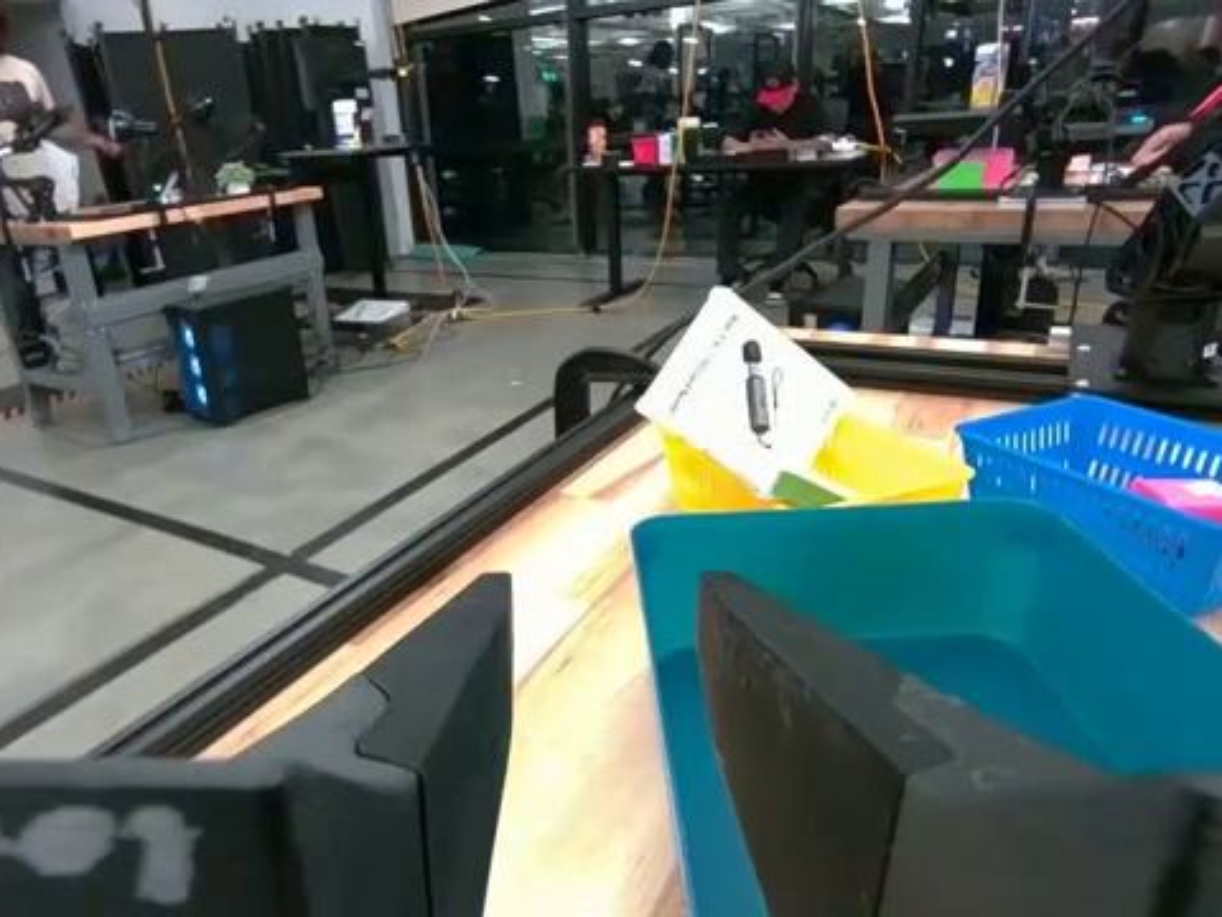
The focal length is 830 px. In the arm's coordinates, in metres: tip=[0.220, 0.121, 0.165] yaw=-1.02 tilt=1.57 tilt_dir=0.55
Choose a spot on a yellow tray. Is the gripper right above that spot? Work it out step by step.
Yellow tray: at (877, 464)
Going straight down, the gripper lands: below the image
Error right in the image: about 0.181 m
Error up in the image: about 0.366 m
Image right, in the arm's axes = (cos(yaw), sin(yaw)) = (cos(-1.02), sin(-1.02)) = (0.523, -0.852)
Image up, in the arm's axes = (-sin(yaw), cos(yaw)) = (0.852, 0.523)
Move = error right * image right + error up * image up = 0.181 * (0.523, -0.852) + 0.366 * (0.852, 0.523) = (0.406, 0.037) m
Target = tip + move = (0.220, 0.121) + (0.406, 0.037) = (0.626, 0.158) m
Distance to move = sqrt(0.406^2 + 0.037^2) = 0.408 m
Lined up (within 0.02 m)? 0.408 >= 0.02, so no
